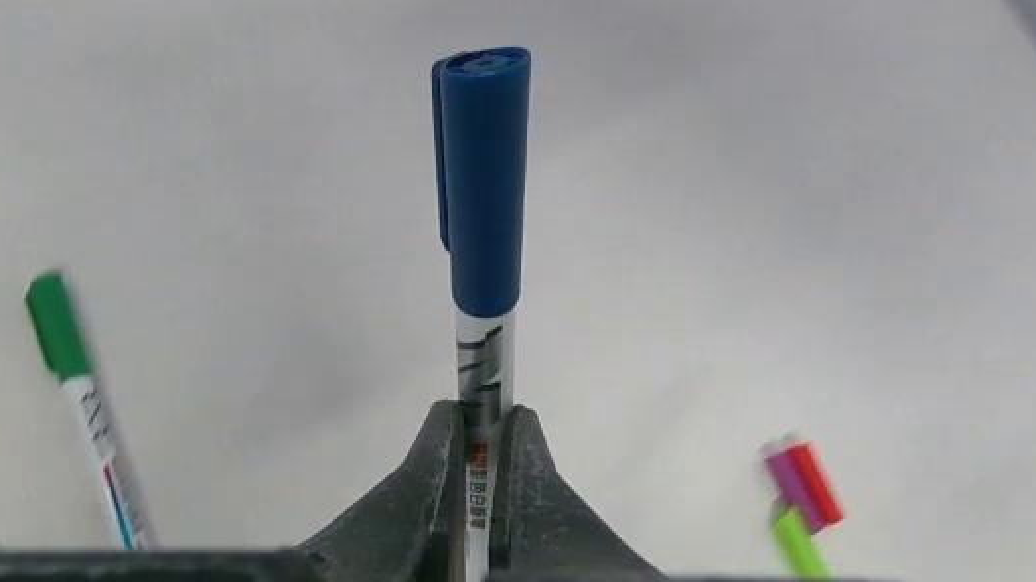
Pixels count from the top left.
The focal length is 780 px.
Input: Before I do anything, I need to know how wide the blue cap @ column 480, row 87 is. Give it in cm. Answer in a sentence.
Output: In reality, the blue cap @ column 480, row 87 is 1.2 cm wide.
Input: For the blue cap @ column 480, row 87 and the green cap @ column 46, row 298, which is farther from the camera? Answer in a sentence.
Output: Comparing how far the blue cap @ column 480, row 87 and the green cap @ column 46, row 298 are from the camera, the farther is the green cap.
